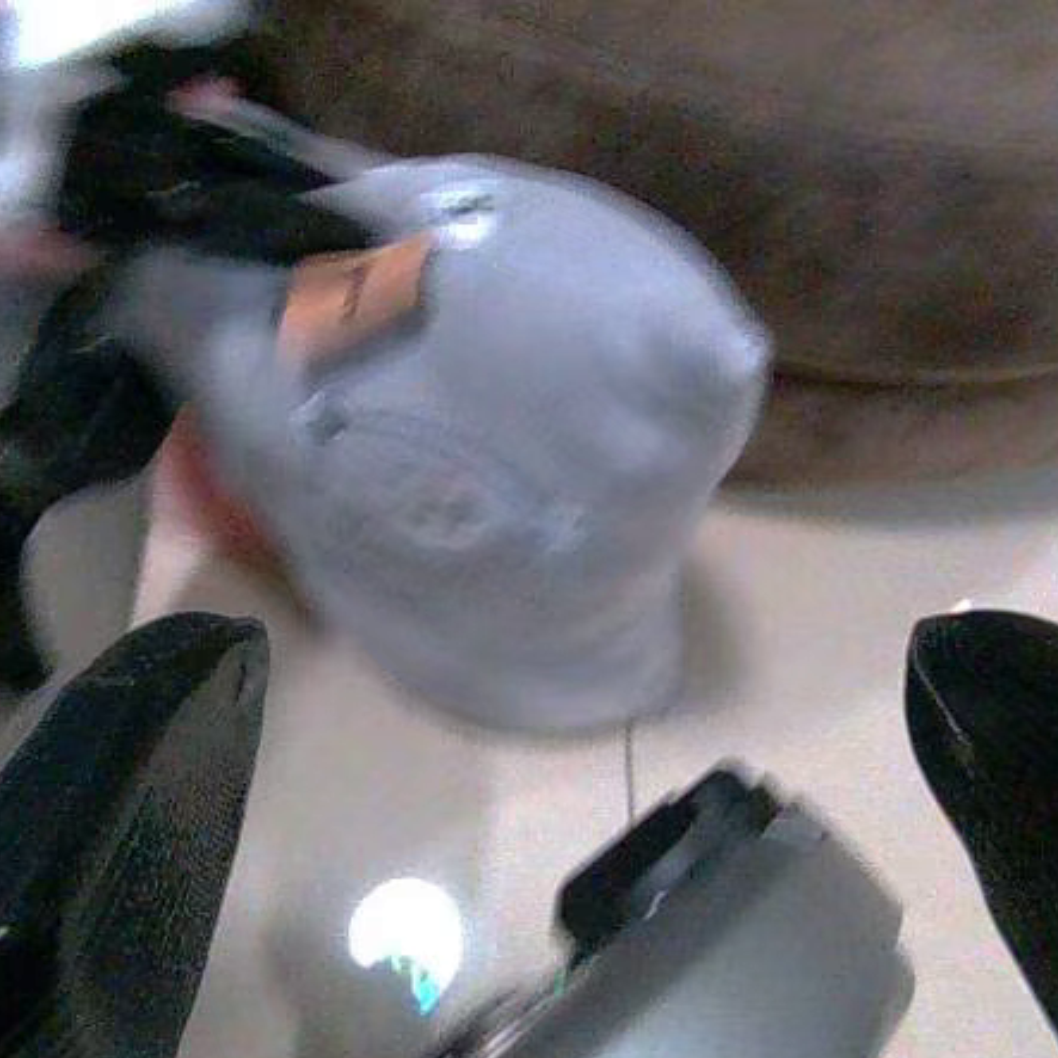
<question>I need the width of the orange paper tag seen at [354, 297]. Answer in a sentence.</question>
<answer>The real width of the orange paper tag seen at [354, 297] is roughly 27mm.</answer>
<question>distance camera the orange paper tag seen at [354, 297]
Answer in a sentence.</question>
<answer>From the viewpoint of this photo, the orange paper tag seen at [354, 297] is 311mm away.</answer>
